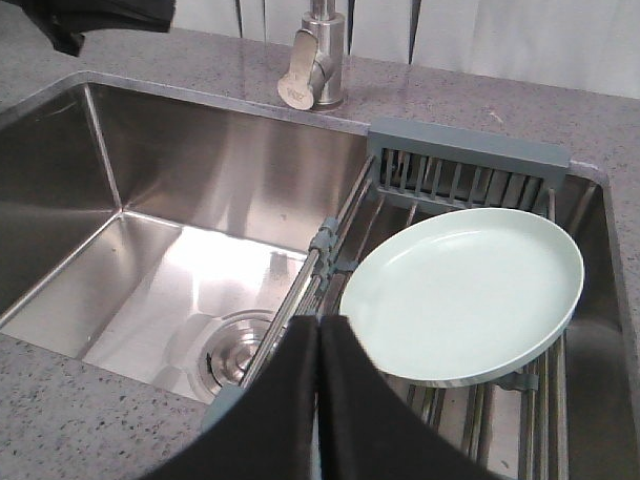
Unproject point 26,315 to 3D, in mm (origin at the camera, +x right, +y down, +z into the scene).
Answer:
(-332, 86, 600)

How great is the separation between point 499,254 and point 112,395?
299 millimetres

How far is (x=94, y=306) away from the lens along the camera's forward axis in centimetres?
61.5

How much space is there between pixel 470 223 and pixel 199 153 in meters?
0.346

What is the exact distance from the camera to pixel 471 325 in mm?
381

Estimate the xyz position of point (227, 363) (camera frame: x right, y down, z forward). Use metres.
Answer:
(-0.099, 0.133, 0.563)

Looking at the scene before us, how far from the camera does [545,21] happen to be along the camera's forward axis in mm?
578

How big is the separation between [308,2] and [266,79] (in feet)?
0.419

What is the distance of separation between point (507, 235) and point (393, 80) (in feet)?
0.907

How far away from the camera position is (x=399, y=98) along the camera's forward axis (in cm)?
58.7

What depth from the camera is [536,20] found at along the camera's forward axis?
0.582 metres

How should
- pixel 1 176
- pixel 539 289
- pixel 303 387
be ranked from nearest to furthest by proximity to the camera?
pixel 303 387
pixel 539 289
pixel 1 176

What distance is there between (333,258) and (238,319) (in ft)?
0.684

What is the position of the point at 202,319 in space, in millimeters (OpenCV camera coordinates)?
(-136, 92, 605)

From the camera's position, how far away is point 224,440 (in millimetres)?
70

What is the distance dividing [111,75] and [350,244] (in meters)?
0.361

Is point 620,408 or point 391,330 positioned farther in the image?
point 391,330

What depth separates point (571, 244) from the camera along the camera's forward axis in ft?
1.218

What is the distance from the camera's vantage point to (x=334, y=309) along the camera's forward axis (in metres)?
0.441

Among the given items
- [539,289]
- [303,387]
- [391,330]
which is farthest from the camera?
[391,330]

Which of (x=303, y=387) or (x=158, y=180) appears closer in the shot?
(x=303, y=387)

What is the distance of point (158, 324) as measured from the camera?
60.0 cm

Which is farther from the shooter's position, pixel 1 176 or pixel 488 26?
pixel 488 26
